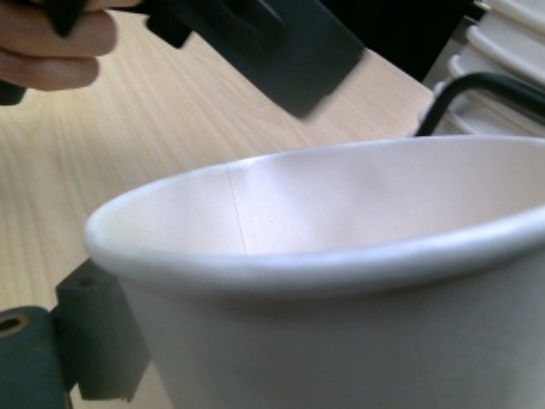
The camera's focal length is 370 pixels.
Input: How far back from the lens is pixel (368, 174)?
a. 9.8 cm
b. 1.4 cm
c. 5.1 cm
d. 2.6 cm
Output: a
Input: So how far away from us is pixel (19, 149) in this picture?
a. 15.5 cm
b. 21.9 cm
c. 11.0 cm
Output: b
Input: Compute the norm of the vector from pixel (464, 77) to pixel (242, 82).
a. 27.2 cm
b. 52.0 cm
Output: a
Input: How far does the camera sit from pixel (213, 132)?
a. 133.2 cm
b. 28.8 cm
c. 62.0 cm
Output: b
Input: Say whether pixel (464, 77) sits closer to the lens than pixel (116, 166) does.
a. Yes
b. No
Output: a
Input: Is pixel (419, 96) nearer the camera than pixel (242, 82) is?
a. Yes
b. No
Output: b
